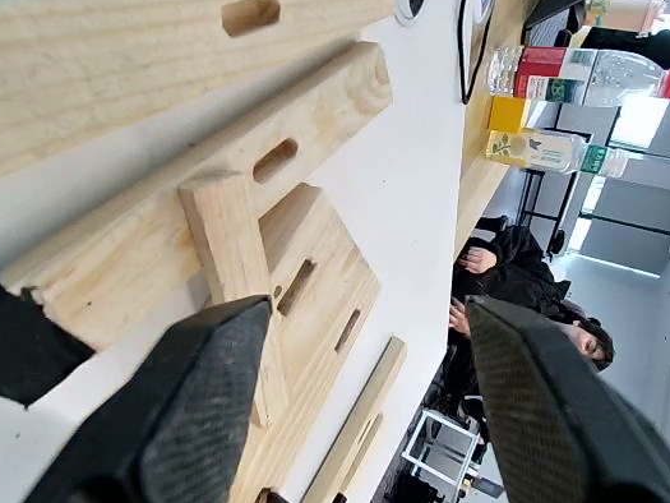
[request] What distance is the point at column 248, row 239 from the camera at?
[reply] ~5.7 inches
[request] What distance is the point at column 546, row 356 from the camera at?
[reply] ~2.5 inches
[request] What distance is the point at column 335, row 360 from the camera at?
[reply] ~11.4 inches
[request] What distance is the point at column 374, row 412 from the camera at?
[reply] ~17.1 inches
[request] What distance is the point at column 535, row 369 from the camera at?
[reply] ~2.4 inches
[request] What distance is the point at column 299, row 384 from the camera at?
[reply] ~10.0 inches
